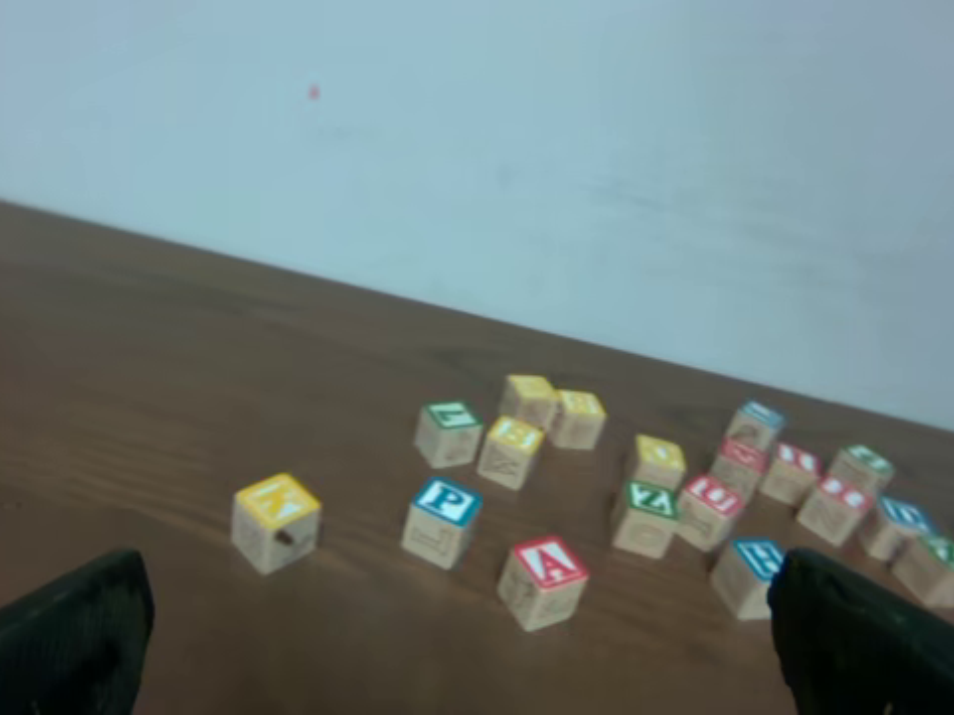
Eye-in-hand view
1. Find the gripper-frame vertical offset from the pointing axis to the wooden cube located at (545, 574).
154mm down
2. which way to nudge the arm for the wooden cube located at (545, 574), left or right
right
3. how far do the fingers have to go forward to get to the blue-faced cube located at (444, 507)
193mm
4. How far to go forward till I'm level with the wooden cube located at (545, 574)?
158mm
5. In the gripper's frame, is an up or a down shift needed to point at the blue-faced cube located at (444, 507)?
down
